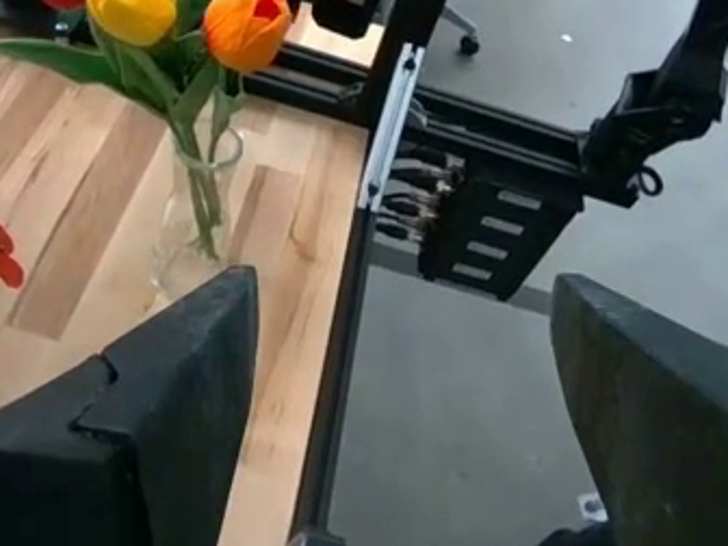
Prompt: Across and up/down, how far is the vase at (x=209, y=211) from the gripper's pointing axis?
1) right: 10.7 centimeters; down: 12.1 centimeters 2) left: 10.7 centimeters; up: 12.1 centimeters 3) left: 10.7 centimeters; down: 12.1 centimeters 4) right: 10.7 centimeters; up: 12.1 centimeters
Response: 3)

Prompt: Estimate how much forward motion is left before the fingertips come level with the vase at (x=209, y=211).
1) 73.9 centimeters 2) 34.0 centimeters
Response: 2)

